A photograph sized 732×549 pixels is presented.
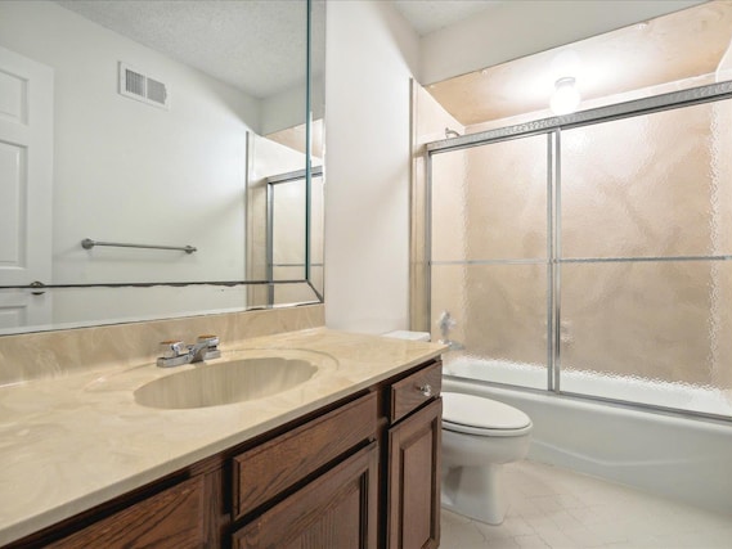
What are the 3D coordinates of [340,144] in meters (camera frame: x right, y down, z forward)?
(-0.12, -0.59, 1.70)

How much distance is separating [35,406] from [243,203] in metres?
0.79

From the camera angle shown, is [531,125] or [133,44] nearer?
[133,44]

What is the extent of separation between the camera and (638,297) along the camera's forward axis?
1967mm

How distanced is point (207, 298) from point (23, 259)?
1.44 ft

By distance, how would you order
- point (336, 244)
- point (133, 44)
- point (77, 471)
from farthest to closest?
point (336, 244) > point (133, 44) > point (77, 471)

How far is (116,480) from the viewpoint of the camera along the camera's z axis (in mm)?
436

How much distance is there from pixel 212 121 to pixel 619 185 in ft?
6.55

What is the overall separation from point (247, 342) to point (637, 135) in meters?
2.09

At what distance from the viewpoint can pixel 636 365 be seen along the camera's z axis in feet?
6.46

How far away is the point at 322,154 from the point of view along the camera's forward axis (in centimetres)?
158

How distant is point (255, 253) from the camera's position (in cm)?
131

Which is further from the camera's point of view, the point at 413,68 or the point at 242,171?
the point at 413,68

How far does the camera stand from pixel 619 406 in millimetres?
1802

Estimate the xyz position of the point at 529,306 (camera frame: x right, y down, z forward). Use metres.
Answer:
(0.95, 0.19, 2.19)

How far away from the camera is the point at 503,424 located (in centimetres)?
142

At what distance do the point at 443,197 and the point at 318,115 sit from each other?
1.10m

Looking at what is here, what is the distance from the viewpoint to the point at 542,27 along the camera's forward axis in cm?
196

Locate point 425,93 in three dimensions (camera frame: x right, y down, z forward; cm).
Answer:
(38, -116, 240)

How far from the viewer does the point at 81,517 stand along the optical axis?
1.38ft

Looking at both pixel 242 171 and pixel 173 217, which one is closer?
pixel 173 217

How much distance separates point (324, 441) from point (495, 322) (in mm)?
1814

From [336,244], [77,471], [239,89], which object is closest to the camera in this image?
[77,471]
